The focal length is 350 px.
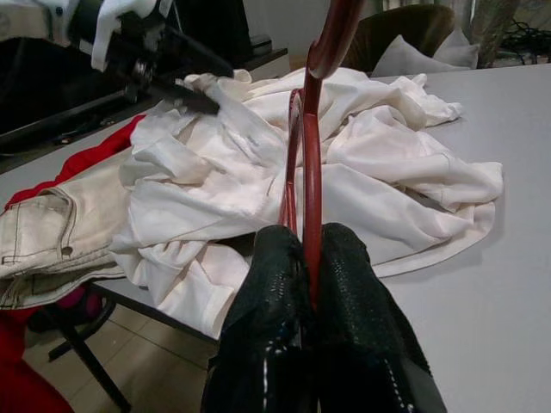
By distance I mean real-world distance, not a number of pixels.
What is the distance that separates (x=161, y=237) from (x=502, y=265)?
24.6 centimetres

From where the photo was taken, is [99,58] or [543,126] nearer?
[99,58]

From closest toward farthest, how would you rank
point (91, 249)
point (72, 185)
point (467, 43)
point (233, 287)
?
point (233, 287), point (91, 249), point (72, 185), point (467, 43)

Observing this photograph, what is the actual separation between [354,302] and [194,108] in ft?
0.997

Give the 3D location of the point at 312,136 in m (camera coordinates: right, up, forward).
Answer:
(0.010, 0.017, 0.087)

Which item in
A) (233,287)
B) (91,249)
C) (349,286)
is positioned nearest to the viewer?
(349,286)

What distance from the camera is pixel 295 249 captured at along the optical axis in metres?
0.078

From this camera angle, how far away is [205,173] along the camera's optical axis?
0.286 metres

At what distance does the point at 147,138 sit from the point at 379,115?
0.210 metres

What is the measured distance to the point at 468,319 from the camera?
20.9 centimetres

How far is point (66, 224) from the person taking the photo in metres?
0.331

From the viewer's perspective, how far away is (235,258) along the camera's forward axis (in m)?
0.270

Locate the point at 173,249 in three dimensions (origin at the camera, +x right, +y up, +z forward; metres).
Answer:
(-0.075, -0.032, 0.260)

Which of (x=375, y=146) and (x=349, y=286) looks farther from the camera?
(x=375, y=146)

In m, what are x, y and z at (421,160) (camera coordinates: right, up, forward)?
(0.113, 0.035, 0.263)

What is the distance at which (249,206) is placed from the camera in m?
0.268

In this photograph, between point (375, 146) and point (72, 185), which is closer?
point (375, 146)

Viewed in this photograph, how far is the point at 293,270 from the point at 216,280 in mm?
200

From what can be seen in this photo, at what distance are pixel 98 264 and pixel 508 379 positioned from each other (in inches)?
12.07

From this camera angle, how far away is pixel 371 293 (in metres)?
0.065

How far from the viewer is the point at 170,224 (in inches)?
10.50

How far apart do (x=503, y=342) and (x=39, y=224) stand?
1.279 ft

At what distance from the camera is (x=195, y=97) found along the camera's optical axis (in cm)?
32.7
